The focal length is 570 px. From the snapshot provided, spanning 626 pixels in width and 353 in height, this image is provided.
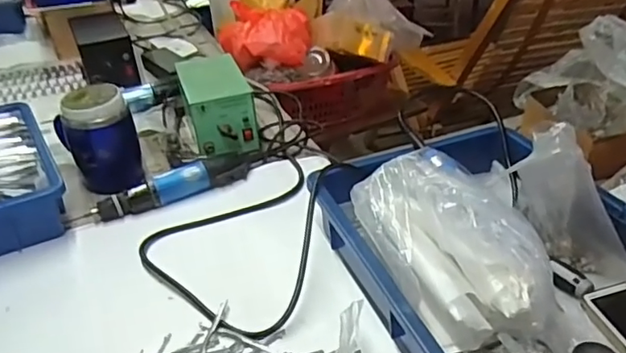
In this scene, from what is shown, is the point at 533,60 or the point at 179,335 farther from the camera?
the point at 533,60

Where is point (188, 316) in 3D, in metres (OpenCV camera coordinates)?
(-0.132, 0.149, 0.595)

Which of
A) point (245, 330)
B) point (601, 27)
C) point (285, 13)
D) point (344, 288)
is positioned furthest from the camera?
point (285, 13)

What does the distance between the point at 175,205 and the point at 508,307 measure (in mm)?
464

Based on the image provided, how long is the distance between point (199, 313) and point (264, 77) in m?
0.59

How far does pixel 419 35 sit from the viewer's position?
119.6cm

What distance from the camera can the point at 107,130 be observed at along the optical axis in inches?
30.24

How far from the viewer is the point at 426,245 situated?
0.51 metres

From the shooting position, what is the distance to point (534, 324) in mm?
486

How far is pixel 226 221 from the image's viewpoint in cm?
72.6

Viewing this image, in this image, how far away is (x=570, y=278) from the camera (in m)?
0.57

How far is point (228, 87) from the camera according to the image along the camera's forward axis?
2.787 ft

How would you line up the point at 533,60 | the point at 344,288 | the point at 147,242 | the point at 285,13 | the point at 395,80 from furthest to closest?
the point at 395,80 > the point at 533,60 > the point at 285,13 > the point at 147,242 > the point at 344,288

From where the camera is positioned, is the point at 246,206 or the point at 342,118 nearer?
the point at 246,206

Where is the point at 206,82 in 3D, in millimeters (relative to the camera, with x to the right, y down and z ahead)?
(-160, -140, 872)

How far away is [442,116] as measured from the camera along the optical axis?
178.9cm

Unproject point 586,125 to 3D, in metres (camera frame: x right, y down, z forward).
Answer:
(0.401, -0.074, 0.827)

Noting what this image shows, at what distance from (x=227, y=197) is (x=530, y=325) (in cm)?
43.2

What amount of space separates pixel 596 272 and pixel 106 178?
0.63 m

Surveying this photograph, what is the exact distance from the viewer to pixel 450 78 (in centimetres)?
161.6

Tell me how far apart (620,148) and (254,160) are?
1.677 ft

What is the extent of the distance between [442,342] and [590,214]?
0.655 feet

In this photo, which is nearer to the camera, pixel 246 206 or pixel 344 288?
pixel 344 288
